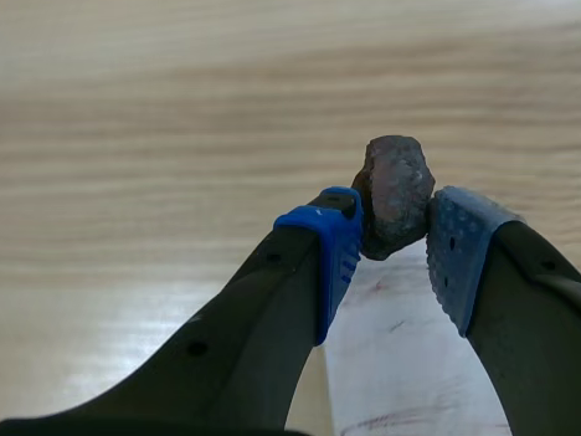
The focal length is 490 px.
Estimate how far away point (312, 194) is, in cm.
17.0
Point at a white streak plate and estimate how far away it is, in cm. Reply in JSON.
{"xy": [417, 393], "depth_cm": 16.6}
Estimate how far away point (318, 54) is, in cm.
16.2
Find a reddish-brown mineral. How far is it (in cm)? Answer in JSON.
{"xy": [394, 196], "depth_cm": 14.3}
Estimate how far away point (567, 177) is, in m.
0.153
